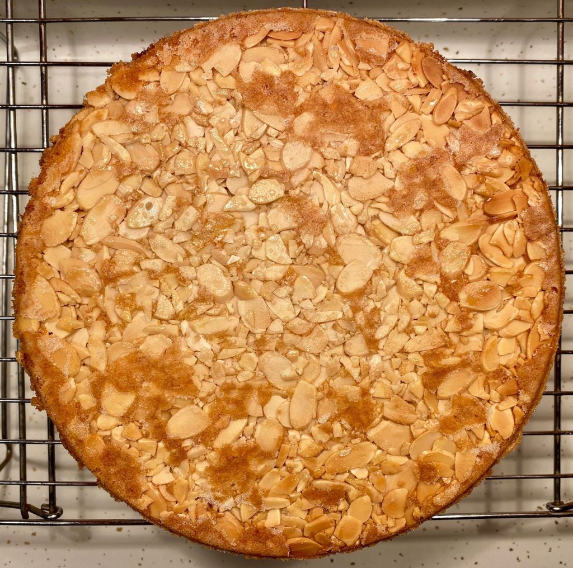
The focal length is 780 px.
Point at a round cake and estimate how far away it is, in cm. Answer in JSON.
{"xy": [286, 282], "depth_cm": 33.2}
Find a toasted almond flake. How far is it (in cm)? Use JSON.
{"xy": [351, 458], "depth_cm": 33.1}
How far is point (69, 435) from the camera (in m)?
0.331
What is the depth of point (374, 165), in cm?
32.9
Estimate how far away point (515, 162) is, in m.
0.330
